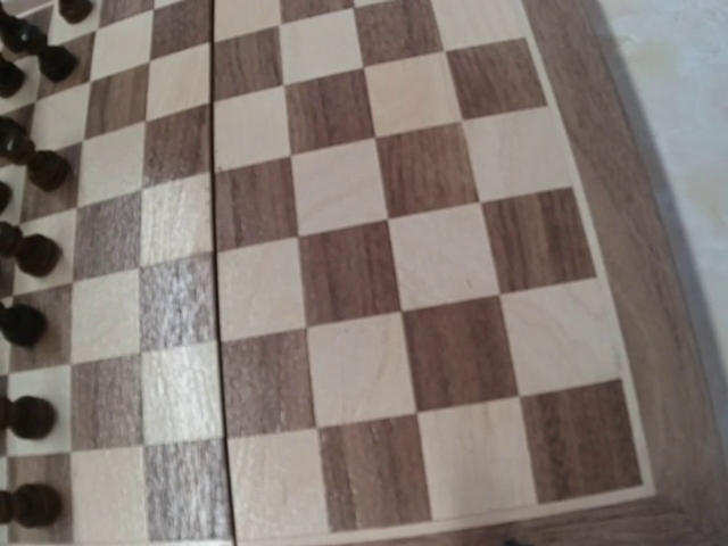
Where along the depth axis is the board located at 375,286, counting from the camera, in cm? Close to 17.8 centimetres.
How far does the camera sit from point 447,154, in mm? Somewhere near 187 millimetres.
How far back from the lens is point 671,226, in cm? That's 19.0 centimetres.
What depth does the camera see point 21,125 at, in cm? Depth: 23.2 centimetres.
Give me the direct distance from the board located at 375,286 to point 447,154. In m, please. I'd say 0.050 metres.
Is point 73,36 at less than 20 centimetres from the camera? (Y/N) N
